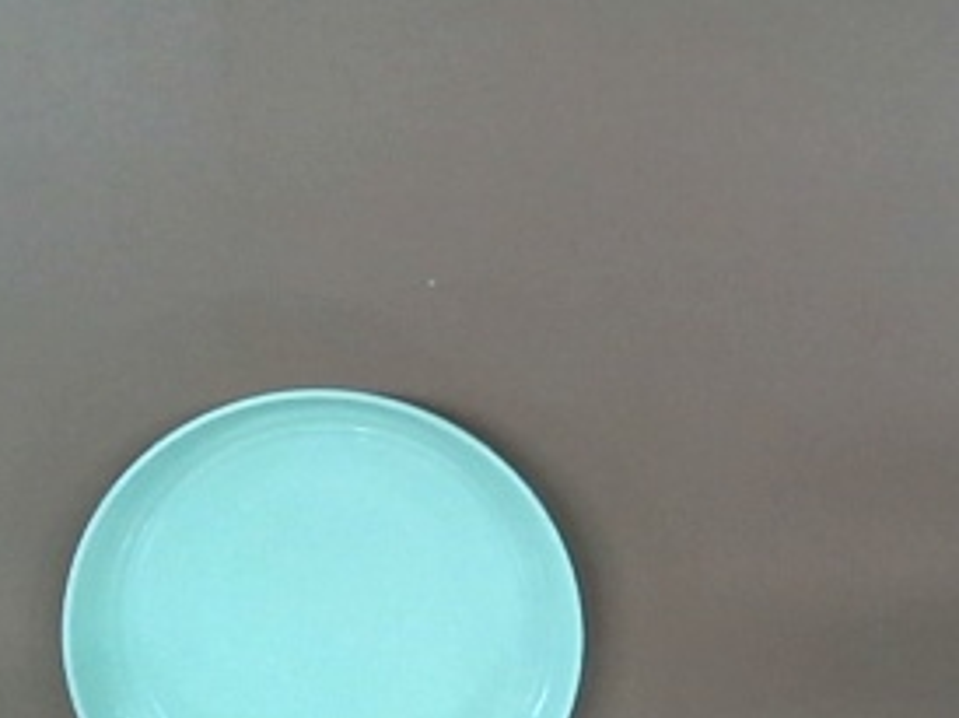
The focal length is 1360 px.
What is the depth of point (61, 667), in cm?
54.4
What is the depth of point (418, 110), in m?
0.52
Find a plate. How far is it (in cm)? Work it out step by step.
Position in the image: (327, 632)
Edges: (64, 635), (582, 635)
Apparent size = 582 - 64 = 518 px
Real size: about 19.9 cm
Depth = focal length * real size / apparent size = 1360 * 19.9 / 518 = 52.2 cm
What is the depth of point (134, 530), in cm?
52.6
